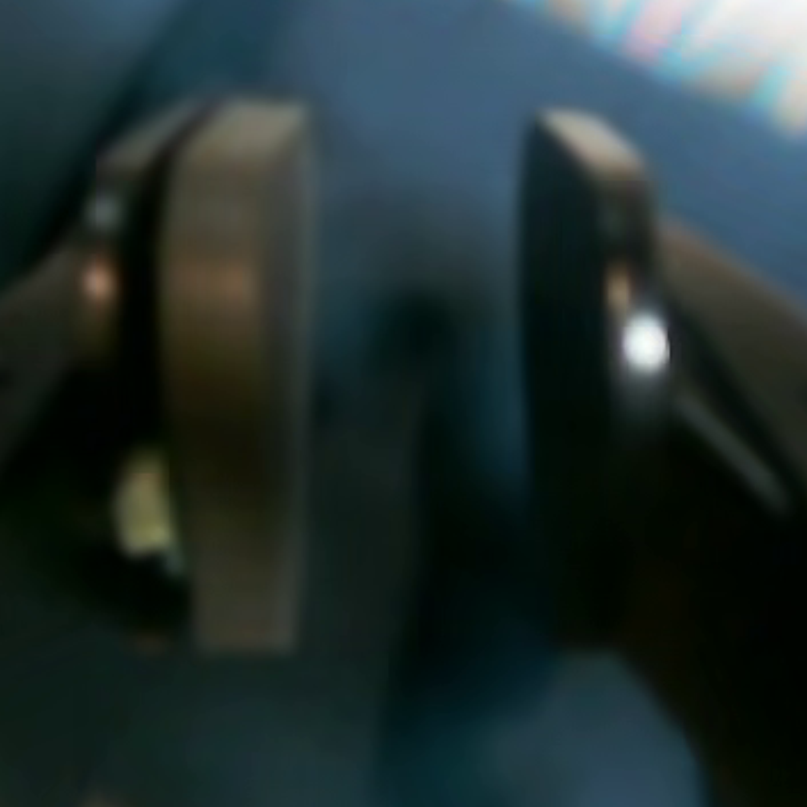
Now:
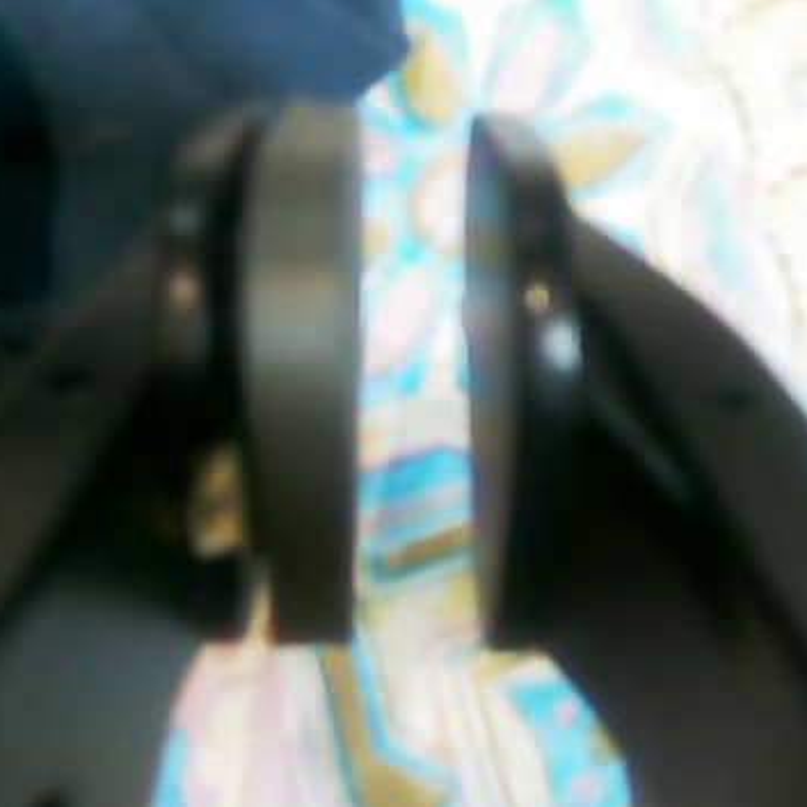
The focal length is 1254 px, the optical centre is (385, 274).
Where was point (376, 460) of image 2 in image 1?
hidden
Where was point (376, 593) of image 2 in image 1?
hidden
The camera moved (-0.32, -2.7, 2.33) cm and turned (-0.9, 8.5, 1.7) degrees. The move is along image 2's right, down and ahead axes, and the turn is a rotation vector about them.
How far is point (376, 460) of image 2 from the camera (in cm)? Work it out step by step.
In image 1: hidden, so can't triangulate
Depth ≈ 20.5 cm
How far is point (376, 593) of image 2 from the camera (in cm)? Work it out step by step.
In image 1: hidden, so can't triangulate
Depth ≈ 20.3 cm
